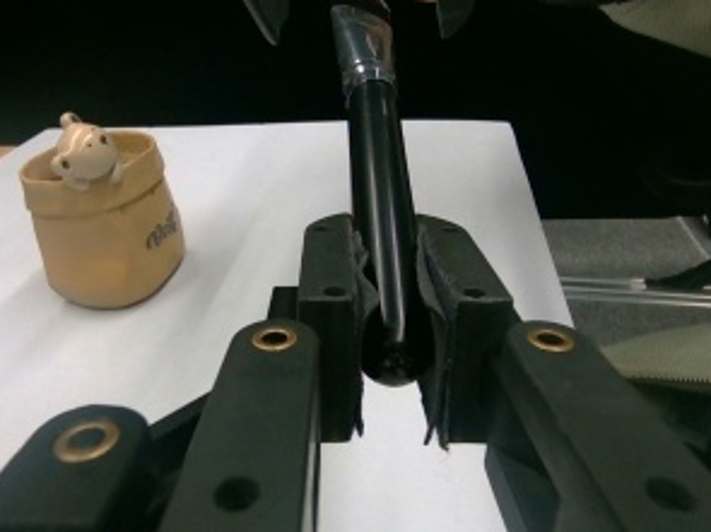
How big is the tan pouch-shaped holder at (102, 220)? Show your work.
Physical size: about 10.6 cm
Edges: (74, 113), (130, 305)
Size in the image = sqrt((130 - 74)^2 + (305 - 113)^2) = 200 px
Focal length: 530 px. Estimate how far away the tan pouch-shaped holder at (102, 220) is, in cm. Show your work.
Depth = focal length * physical size / size in the image = 530 * 10.6 / 200 = 28.1 cm
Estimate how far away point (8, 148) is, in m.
0.593
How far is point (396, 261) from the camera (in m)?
0.098
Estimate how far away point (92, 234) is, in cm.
27.6
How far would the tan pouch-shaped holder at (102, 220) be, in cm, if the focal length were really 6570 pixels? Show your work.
Depth = focal length * physical size / size in the image = 6570 * 10.6 / 200 = 348.2 cm
